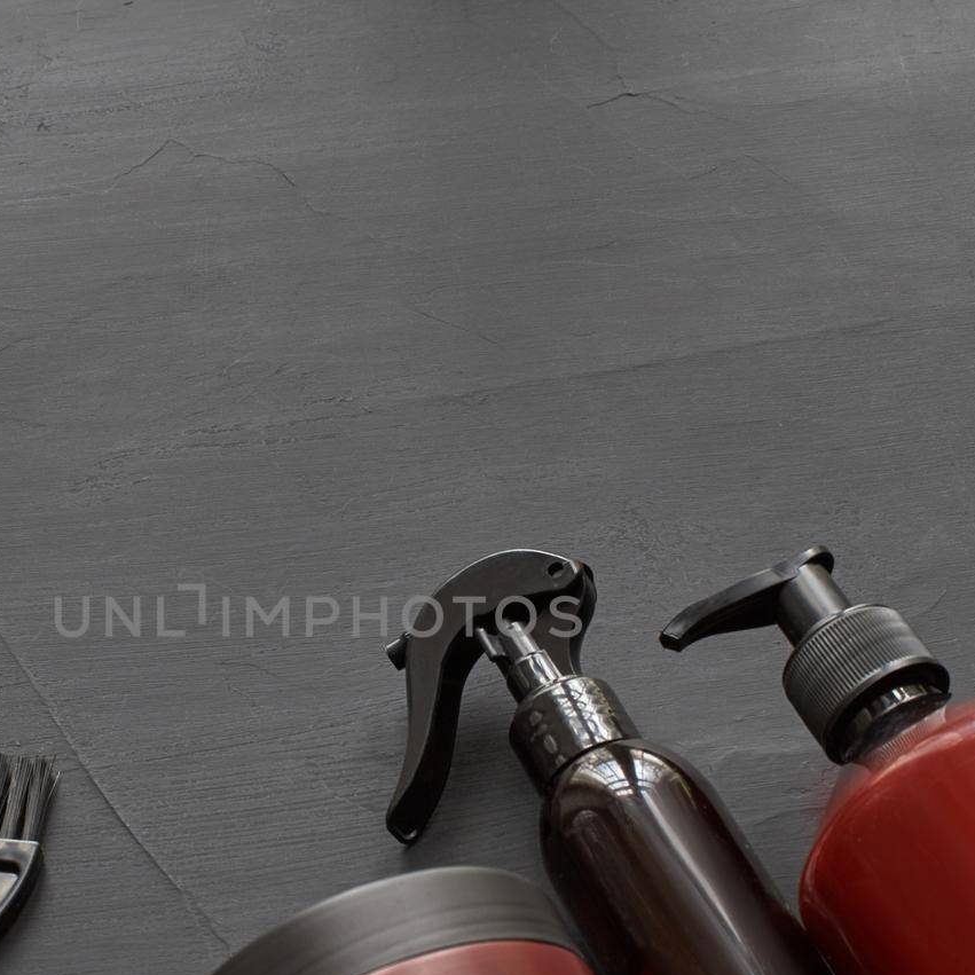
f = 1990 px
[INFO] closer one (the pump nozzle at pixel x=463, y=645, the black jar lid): the black jar lid
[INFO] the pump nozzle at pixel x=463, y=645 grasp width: 3.7 cm
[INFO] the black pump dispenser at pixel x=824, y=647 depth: 42.6 cm
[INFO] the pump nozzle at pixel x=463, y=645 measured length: 7.2 cm
